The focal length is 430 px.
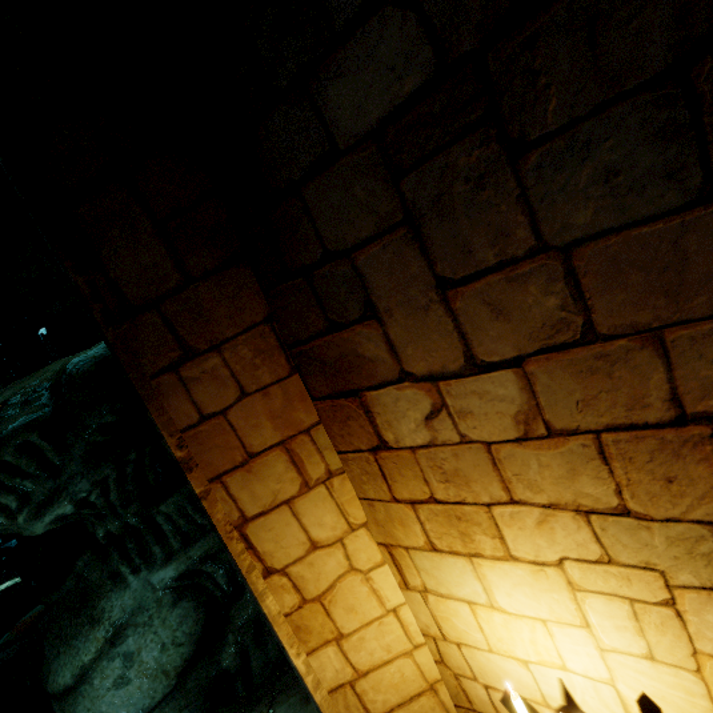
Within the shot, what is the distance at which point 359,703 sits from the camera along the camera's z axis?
9.44ft

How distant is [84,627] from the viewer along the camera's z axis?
6077mm

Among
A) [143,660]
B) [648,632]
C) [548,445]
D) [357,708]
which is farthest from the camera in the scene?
[143,660]

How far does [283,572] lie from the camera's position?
262 centimetres

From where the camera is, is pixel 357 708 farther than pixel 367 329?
Yes

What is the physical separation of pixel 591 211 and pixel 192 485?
226 centimetres

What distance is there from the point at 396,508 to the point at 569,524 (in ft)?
2.98

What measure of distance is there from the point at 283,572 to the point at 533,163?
2.52 meters

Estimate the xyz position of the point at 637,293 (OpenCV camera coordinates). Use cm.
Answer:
(85, -19, 130)

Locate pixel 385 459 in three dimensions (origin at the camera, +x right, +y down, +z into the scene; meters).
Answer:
(0.15, 0.54, 2.27)

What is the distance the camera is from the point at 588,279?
136 cm

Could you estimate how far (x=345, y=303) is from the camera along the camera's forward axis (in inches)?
77.2

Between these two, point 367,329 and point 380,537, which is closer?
point 367,329

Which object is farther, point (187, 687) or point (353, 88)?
point (187, 687)

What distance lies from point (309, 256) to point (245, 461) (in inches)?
49.0

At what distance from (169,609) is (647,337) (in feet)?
22.7

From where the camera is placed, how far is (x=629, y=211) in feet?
4.00

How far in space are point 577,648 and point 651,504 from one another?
1.00 m

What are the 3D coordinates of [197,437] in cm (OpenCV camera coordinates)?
(-89, 45, 238)

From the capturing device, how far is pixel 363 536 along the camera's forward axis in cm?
264

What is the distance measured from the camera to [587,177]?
124cm

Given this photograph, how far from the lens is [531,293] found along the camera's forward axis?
4.83 ft

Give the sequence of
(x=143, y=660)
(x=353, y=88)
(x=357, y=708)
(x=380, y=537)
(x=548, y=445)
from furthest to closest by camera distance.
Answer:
(x=143, y=660) > (x=357, y=708) > (x=380, y=537) > (x=548, y=445) > (x=353, y=88)
